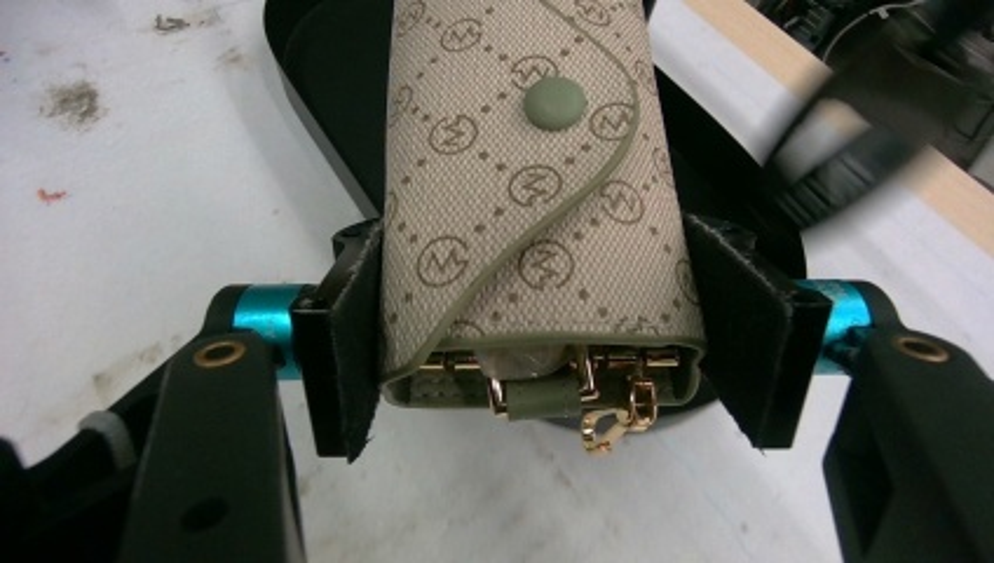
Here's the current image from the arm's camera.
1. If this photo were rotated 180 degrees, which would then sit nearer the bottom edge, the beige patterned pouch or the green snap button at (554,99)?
the green snap button
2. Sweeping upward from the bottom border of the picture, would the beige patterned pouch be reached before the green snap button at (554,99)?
yes
